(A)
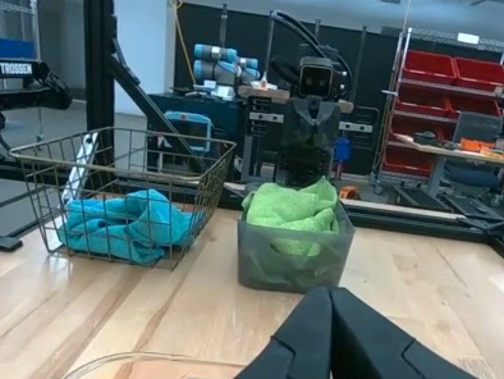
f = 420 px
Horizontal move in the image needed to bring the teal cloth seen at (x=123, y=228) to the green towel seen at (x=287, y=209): right.
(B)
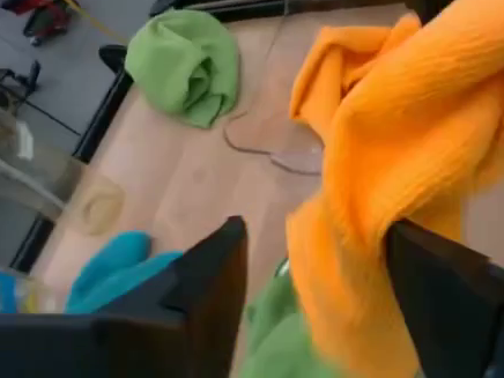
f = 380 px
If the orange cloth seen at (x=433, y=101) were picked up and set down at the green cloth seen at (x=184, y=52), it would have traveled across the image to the left.
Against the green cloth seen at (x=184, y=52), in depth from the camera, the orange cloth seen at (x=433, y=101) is closer.
